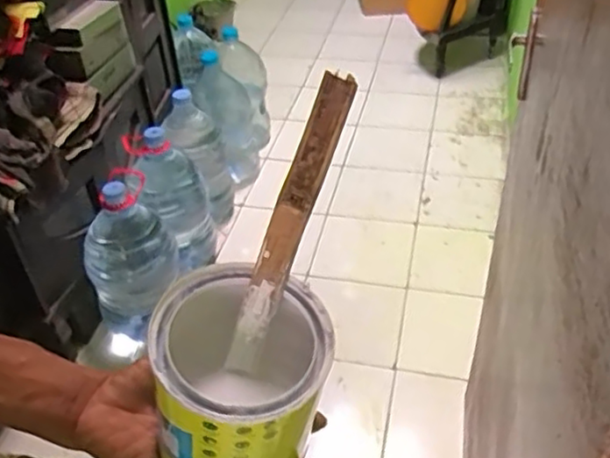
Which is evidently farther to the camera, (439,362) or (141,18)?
(141,18)

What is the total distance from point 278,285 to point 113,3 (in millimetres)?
1803

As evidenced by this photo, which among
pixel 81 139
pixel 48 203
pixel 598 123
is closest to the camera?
pixel 598 123

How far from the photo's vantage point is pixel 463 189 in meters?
2.313

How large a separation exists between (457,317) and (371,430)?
0.447 m

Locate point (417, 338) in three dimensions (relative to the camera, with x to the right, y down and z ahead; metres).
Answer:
(0.314, 0.304, 1.785)

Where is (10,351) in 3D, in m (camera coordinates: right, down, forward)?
(-0.210, 0.087, 0.449)

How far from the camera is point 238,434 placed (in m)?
0.338

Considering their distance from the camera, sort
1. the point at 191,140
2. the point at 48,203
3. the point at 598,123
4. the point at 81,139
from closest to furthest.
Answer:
the point at 598,123 < the point at 48,203 < the point at 81,139 < the point at 191,140

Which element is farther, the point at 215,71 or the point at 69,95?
the point at 215,71

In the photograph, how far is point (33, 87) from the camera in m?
1.506

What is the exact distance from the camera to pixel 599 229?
0.485 m

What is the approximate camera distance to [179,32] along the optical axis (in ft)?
8.677

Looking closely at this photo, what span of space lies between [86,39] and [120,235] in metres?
0.585

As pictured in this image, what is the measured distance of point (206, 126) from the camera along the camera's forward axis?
2.099 m

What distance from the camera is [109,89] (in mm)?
1856

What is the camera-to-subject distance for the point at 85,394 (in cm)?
44.4

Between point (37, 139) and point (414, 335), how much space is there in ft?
3.678

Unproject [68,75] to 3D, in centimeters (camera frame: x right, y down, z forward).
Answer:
(-66.3, -42.9, 176.7)

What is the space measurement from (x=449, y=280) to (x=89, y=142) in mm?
1115

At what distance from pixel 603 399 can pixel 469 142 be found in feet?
7.288

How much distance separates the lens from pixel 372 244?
2.113m

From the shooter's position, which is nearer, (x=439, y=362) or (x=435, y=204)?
(x=439, y=362)
